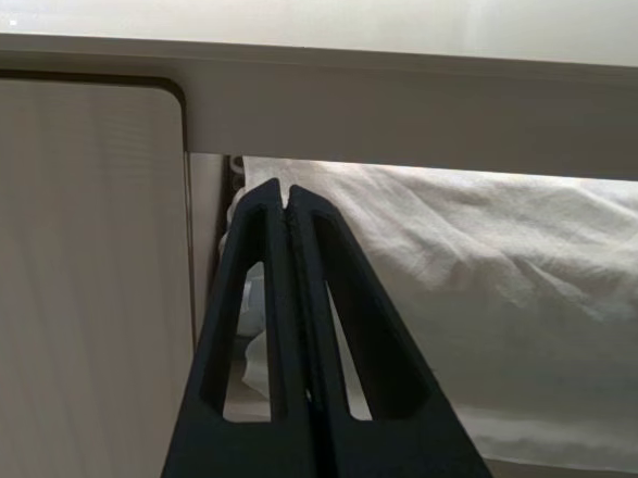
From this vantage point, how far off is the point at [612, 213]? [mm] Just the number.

895

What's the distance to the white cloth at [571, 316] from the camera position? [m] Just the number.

0.867

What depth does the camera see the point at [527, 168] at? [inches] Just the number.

23.5

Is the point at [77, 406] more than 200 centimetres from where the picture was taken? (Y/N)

N

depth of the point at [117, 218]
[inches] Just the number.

24.5

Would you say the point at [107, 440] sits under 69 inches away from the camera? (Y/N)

Y

